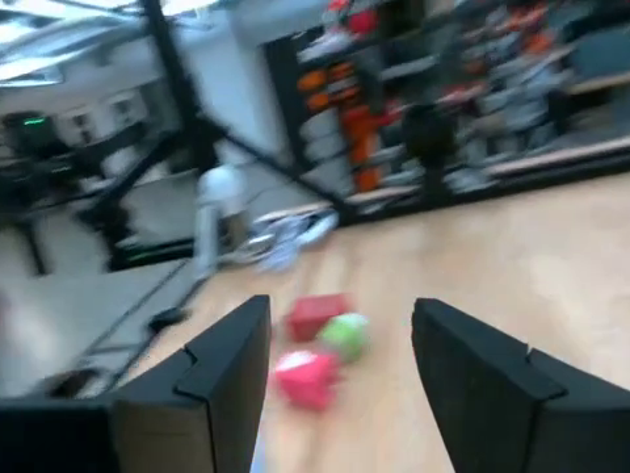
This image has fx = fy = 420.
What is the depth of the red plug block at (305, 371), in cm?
32.1
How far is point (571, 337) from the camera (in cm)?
32.3
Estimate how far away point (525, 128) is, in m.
2.035
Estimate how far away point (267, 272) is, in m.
0.618
